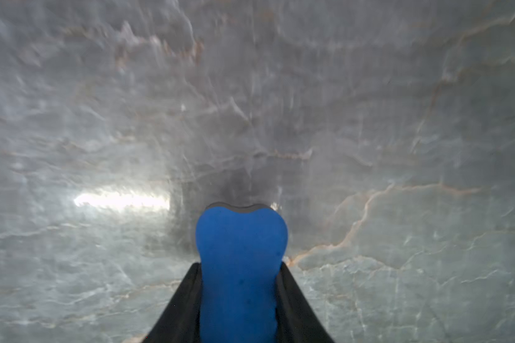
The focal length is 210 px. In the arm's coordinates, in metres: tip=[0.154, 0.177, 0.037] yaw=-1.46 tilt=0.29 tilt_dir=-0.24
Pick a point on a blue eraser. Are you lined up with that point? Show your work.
Blue eraser: pixel (240, 234)
Where the gripper would land: (236, 276)
Offset right in the image ≈ 0.001 m
Offset up in the image ≈ 0.024 m
Image right, in the arm's axes = (cos(yaw), sin(yaw)) = (cos(-1.46), sin(-1.46)) = (0.111, -0.994)
Image up, in the arm's axes = (-sin(yaw), cos(yaw)) = (0.994, 0.111)
Move = offset right * image right + offset up * image up = 0.001 * (0.111, -0.994) + 0.024 * (0.994, 0.111) = (0.024, 0.002) m
Goal = tip + move = (0.154, 0.177) + (0.024, 0.002) = (0.178, 0.179) m
Distance to move = sqrt(0.024^2 + 0.002^2) = 0.024 m
Lined up (within 0.02 m)? 0.024 >= 0.02, so no
